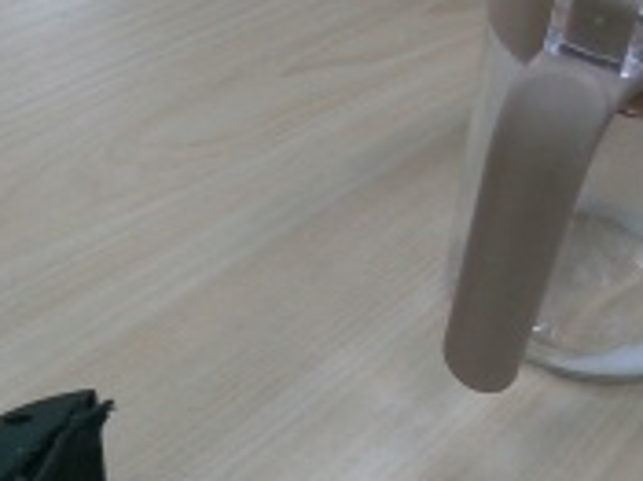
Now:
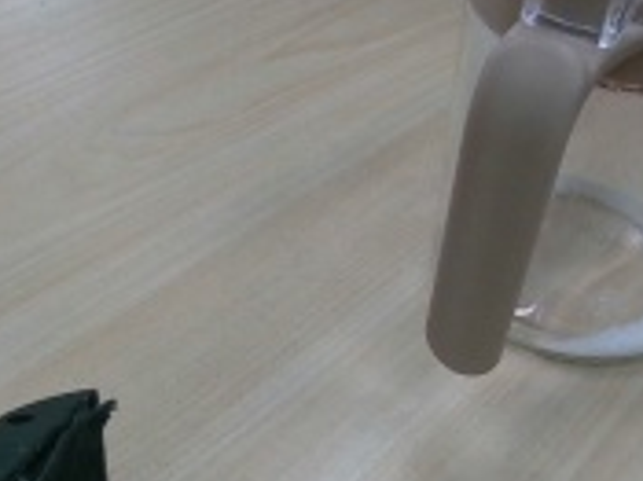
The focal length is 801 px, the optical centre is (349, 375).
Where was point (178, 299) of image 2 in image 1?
[197, 310]
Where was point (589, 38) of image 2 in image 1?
[611, 68]
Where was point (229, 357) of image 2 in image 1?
[247, 369]
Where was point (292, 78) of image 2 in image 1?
[309, 94]
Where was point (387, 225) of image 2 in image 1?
[403, 241]
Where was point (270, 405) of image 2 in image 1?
[287, 417]
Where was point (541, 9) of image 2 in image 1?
[565, 39]
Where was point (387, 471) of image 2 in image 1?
out of view
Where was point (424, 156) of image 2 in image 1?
[439, 172]
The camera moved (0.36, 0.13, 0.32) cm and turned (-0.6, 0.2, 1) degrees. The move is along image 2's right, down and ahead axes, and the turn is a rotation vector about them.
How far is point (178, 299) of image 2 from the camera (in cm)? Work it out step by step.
Match in image 1: (197, 310)
Lens distortion: small
Without the rotation = (197, 310) rotated by (0.6, -0.2, -1) degrees = (193, 304)
Shift in x = 193 − 178 = 15 px
Pixels from centre = 193 − 349 = -156 px
Depth = (focal length × move right − pixels from centre × move ahead) / shift = (801 × 0.36 − (-156) × 0.32) / 15 = (288.36 − (-49.92)) / 15 = 338.28 / 15 = 22.6 cm
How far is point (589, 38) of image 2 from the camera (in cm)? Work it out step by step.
Match in image 1: (611, 68)
Lens distortion: small
Without the rotation = (611, 68) rotated by (0.6, -0.2, -1) degrees = (603, 54)
Shift in y = 54 − 38 = 16 px
Pixels from centre = 54 − 375 = -321 px
Depth = (focal length × move down − pixels from centre × move ahead) / shift = (801 × 0.13 − (-321) × 0.32) / 16 = (104.13 − (-102.72)) / 16 = 206.85 / 16 = 12.9 cm
